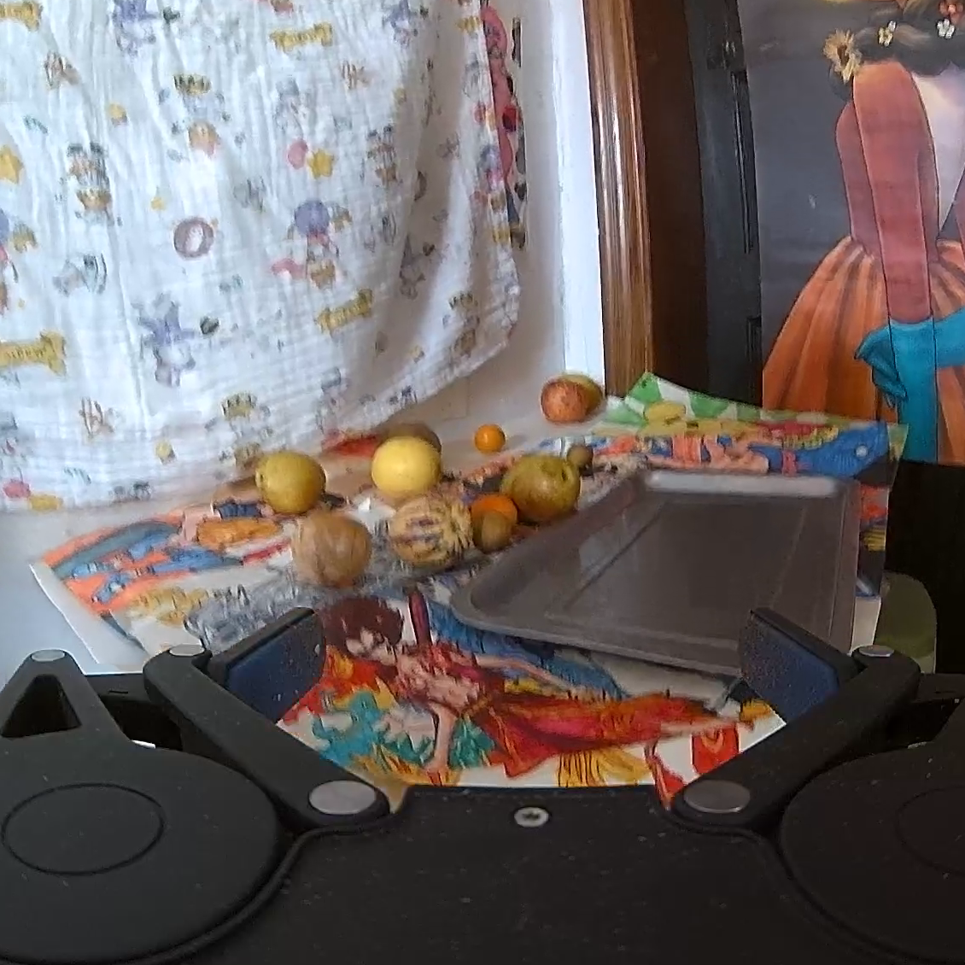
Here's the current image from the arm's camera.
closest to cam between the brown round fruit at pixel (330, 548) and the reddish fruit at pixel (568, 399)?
Going with the brown round fruit.

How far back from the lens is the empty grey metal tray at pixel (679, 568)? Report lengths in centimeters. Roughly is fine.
It's about 38 cm away.

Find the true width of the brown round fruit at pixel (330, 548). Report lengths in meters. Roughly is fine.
I'd estimate 0.05 m.

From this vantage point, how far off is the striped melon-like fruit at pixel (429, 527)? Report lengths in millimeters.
The striped melon-like fruit at pixel (429, 527) sits about 378 mm away.

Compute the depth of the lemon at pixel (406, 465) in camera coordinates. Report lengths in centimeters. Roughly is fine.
Its depth is about 53 cm.

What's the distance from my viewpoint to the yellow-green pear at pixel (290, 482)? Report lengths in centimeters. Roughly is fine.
Depth: 49 cm.

